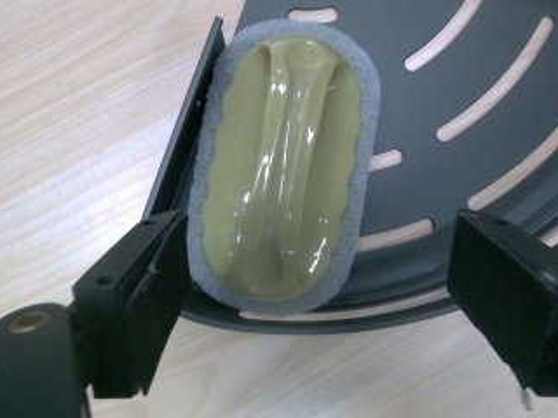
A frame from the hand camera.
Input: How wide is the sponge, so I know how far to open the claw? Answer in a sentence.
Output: The sponge measures 79 mm across.
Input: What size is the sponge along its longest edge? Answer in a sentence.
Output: End to end, the sponge spans about 139 mm.
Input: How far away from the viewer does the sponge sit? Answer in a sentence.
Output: Relative to the camera, the sponge sits at a depth of 155 mm.
